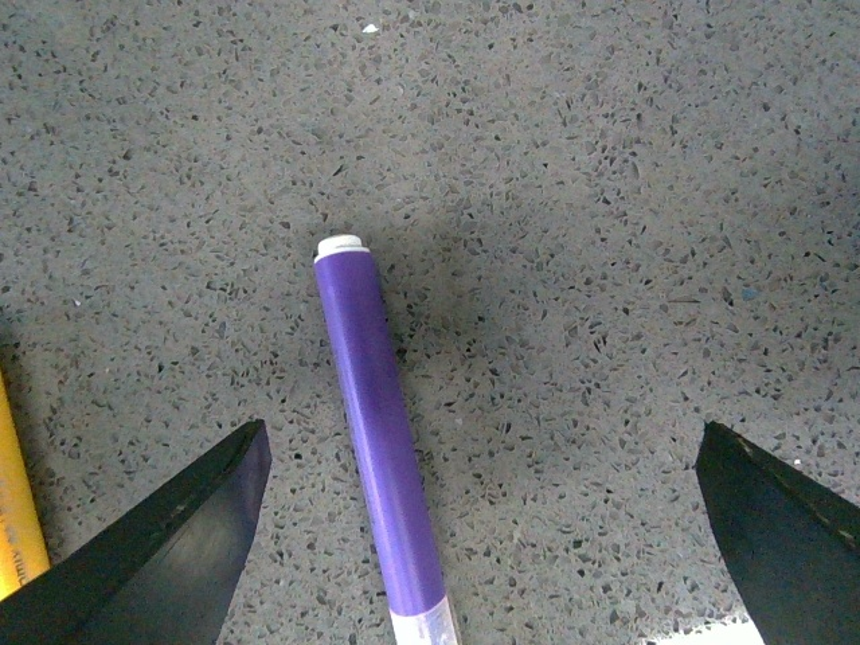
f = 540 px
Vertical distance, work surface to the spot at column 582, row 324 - 0.000m
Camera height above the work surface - 0.149m
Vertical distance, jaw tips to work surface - 0.046m
